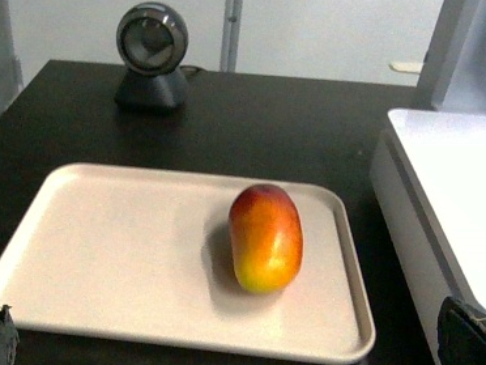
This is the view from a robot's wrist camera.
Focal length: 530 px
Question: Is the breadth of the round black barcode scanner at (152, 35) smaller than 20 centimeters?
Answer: yes

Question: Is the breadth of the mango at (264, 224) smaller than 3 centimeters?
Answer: no

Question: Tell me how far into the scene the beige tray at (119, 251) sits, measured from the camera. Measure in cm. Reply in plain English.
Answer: In this image, the depth of the beige tray at (119, 251) is roughly 46.7 centimeters.

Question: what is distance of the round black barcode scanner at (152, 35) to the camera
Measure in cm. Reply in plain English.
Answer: The distance from the camera to the round black barcode scanner at (152, 35) is 65.2 centimeters.

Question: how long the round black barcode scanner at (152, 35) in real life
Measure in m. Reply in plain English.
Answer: The estimated length of the round black barcode scanner at (152, 35) is 0.131 meters.

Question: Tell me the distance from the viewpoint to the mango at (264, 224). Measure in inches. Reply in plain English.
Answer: The camera is separated from the mango at (264, 224) by 16.5 inches.

